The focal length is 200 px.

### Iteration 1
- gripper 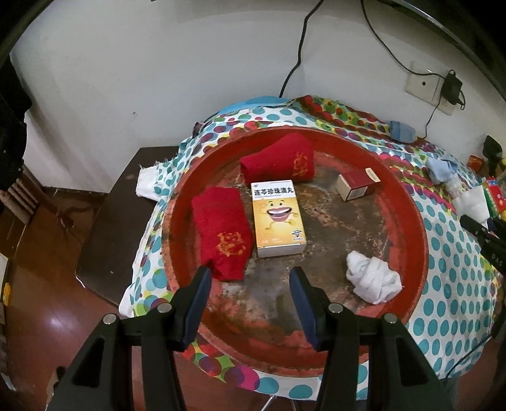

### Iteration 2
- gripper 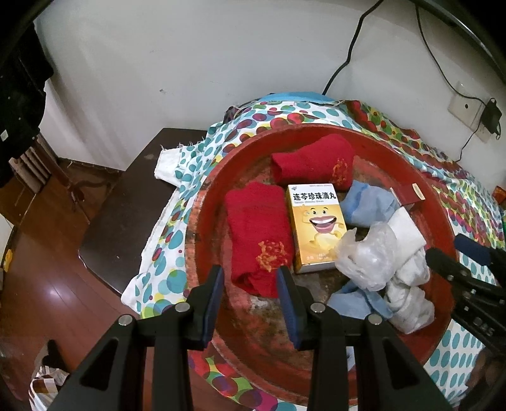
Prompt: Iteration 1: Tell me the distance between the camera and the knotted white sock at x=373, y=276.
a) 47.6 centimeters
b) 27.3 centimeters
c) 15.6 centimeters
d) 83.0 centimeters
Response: c) 15.6 centimeters

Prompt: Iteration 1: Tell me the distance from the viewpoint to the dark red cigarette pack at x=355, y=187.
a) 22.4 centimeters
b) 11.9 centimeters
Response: a) 22.4 centimeters

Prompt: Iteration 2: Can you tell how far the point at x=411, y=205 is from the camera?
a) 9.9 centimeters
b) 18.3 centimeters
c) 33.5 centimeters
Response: b) 18.3 centimeters

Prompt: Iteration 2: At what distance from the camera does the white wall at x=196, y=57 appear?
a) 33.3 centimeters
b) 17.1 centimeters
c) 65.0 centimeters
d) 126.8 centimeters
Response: a) 33.3 centimeters

